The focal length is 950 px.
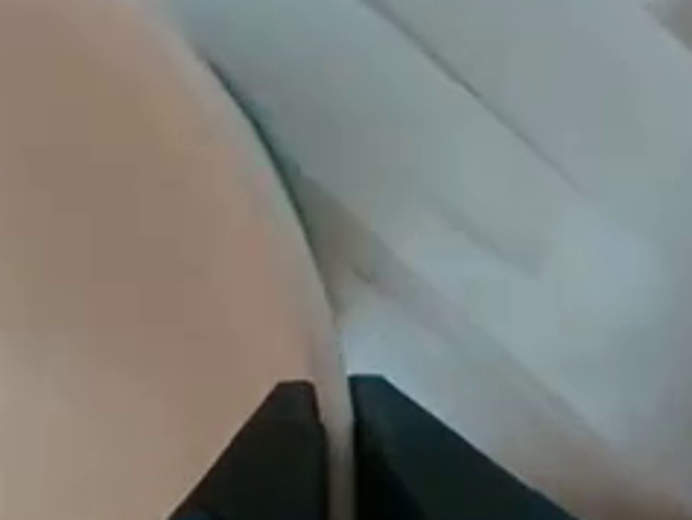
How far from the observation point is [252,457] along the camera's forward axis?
8.3 centimetres

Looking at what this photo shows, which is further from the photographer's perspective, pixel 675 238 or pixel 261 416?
pixel 675 238

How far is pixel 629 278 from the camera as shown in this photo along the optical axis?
257 mm

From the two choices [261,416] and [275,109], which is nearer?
[261,416]

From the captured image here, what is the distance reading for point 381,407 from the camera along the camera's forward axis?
0.319 ft

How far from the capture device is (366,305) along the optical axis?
0.26 m

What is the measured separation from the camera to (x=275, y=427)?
9.1 cm

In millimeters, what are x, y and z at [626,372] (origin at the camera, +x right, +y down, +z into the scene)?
(74, 30, 261)

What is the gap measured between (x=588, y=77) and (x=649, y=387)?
84mm

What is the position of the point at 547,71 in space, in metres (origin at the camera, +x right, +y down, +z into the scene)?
(0.051, -0.048, 0.250)

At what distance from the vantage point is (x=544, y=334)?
0.26 meters

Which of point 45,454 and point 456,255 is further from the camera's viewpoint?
point 456,255

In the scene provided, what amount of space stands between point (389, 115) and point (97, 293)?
0.14 m

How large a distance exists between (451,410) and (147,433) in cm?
14.2

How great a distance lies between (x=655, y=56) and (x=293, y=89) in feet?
0.30

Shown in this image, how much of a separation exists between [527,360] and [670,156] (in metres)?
0.06

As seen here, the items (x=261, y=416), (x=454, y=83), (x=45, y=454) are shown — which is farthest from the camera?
(x=454, y=83)

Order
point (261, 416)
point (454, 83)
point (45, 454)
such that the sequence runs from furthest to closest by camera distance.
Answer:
1. point (454, 83)
2. point (45, 454)
3. point (261, 416)

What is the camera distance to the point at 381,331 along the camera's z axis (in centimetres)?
26.2

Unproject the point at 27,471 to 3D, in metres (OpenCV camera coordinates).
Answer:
(-0.049, 0.033, 0.142)

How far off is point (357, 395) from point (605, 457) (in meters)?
0.18

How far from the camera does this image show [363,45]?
9.86 inches

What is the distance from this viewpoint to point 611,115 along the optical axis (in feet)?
0.82
